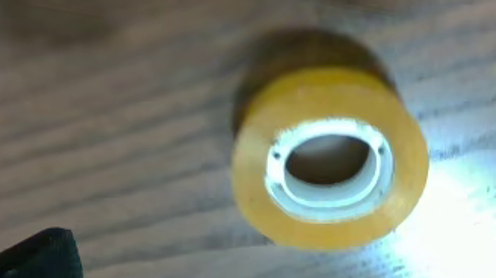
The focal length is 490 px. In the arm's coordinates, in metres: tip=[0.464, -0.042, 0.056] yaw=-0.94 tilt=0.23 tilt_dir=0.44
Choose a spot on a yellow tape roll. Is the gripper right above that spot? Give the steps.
Yellow tape roll: at (322, 100)
Going straight down, the gripper lands at: (291, 162)
Offset right in the image ≈ 0.008 m
Offset up in the image ≈ 0.020 m
Image right, in the arm's axes = (cos(yaw), sin(yaw)) = (cos(-0.94), sin(-0.94)) = (0.590, -0.808)
Image up, in the arm's axes = (-sin(yaw), cos(yaw)) = (0.808, 0.590)
Move = offset right * image right + offset up * image up = 0.008 * (0.590, -0.808) + 0.020 * (0.808, 0.590) = (0.021, 0.005) m
Target = tip + move = (0.464, -0.042) + (0.021, 0.005) = (0.485, -0.037) m
Distance to move = sqrt(0.021^2 + 0.005^2) = 0.022 m
Lined up (within 0.02 m)? 0.022 >= 0.02, so no
